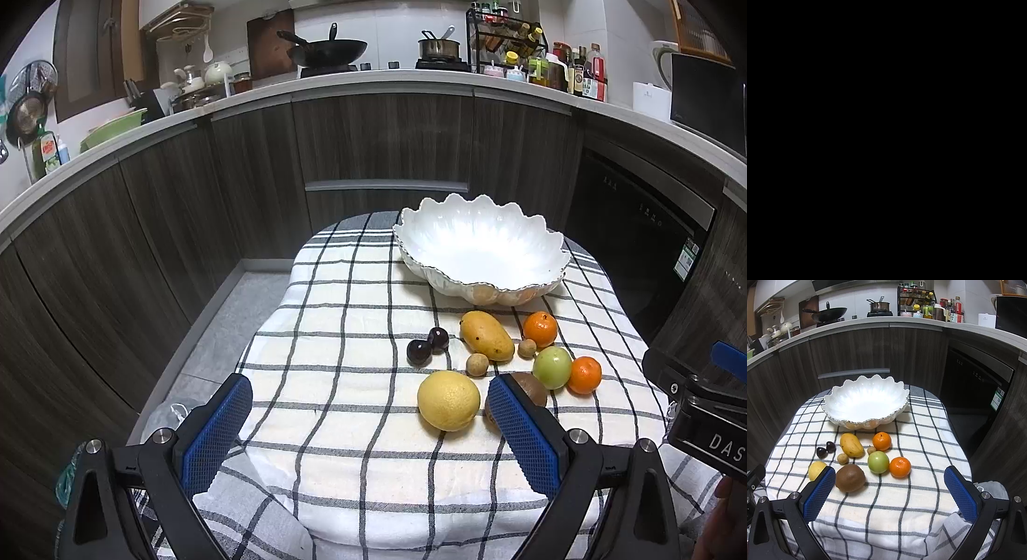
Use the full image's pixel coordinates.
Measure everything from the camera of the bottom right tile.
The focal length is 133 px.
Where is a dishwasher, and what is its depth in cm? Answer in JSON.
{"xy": [976, 388], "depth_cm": 49.3}
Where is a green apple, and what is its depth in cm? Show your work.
Location: (878, 462)
Edges: (878, 451), (878, 474)
Span in the image = 474 - 451 = 23 px
Real span ≈ 5.0 cm
Distance from the camera = focal length × real span / span in the image = 133 × 5.0 / 23 = 28.9 cm
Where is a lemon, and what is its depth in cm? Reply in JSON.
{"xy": [817, 469], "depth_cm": 23.0}
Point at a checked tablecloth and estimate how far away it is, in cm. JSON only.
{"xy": [887, 506], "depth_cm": 22.9}
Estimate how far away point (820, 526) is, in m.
0.184
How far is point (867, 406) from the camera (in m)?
0.460
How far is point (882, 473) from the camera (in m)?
0.286
